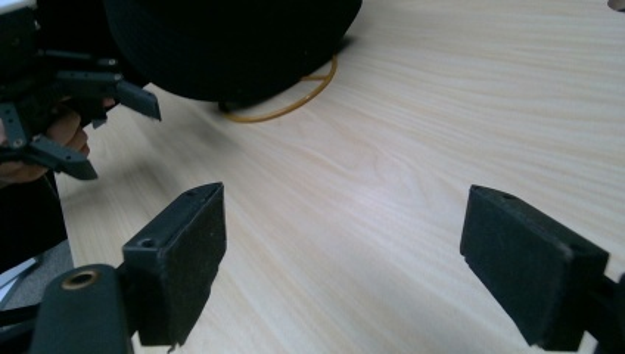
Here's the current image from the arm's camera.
The direct distance between the hat at (229, 37) and the point at (230, 230) works out to 7 inches.
The distance from the camera to the point at (500, 134) comes out to 9 inches.
Measured from the camera, the point at (381, 19) sits behind the point at (230, 230) by 6 inches.
Of the point at (342, 283) and the hat at (229, 37), the one in front from the camera's view is the point at (342, 283).
From the lens, the point at (410, 285) is about 7 inches away.
The estimated depth of the point at (535, 67) from the camera is 11 inches.
Measured from the camera, the point at (292, 78) is 15 inches away.
